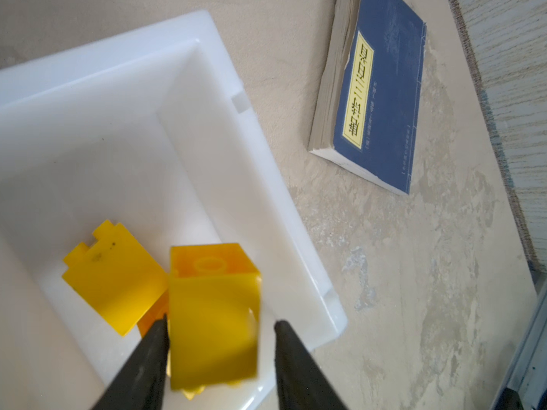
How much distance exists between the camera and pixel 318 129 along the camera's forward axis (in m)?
0.225

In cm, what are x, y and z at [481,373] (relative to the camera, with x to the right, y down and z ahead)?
(24.7, 19.1, 38.7)

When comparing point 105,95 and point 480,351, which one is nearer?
point 105,95

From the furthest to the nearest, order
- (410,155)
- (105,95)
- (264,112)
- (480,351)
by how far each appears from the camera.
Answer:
(480,351)
(410,155)
(264,112)
(105,95)

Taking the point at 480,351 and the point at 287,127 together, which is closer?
the point at 287,127

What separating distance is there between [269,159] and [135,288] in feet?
0.266

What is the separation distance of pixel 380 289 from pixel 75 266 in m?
0.262

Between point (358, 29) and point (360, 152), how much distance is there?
0.325ft

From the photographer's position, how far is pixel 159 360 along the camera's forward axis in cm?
7.9

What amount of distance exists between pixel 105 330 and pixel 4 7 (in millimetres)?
167

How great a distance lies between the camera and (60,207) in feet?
0.379

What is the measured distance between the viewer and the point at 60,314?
11.6cm

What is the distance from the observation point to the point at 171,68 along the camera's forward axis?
0.093 m

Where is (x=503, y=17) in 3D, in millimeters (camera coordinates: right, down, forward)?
(305, -241, 407)

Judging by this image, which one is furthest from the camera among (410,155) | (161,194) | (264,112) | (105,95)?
(410,155)

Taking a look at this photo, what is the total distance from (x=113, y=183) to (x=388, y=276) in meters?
0.263

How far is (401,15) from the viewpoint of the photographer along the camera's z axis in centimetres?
28.5

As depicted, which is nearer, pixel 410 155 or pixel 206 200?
pixel 206 200

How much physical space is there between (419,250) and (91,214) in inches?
12.55

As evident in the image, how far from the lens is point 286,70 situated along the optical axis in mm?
210

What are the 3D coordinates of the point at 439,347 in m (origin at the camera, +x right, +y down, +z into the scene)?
(0.177, 0.145, 0.336)

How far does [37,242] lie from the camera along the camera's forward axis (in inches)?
4.31

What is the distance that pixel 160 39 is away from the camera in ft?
0.258
